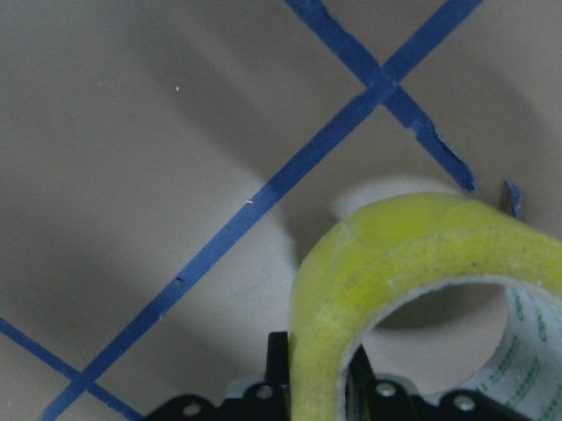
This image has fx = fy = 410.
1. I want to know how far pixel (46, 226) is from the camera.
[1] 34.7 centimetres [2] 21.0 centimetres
2
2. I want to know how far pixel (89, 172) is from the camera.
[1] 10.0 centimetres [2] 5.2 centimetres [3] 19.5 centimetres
3
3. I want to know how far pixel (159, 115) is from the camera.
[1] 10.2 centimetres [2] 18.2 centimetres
2
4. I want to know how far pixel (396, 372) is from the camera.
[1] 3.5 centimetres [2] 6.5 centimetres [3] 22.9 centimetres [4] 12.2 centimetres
3
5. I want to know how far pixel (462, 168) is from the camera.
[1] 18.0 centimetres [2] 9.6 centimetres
1
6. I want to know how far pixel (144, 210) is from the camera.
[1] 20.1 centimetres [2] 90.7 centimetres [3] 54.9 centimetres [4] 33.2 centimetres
1
